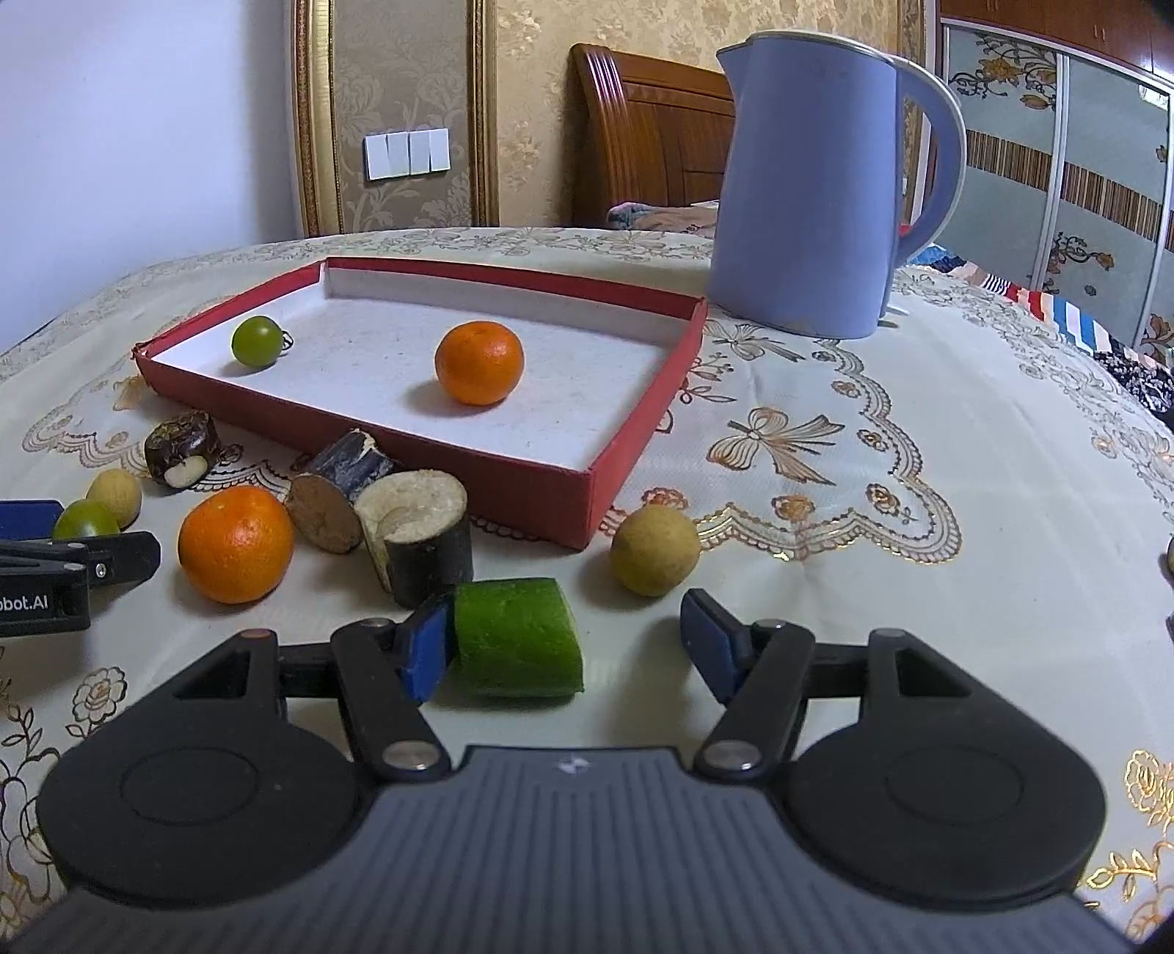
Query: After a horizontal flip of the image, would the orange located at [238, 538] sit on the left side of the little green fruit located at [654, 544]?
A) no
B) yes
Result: A
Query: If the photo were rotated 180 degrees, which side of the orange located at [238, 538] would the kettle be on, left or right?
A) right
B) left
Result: B
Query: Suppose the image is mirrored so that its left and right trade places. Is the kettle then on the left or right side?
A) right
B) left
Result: B
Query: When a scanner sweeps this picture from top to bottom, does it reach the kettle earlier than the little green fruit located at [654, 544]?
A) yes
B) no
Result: A
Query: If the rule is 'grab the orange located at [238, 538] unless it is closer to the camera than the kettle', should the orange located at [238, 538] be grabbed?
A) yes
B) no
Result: B
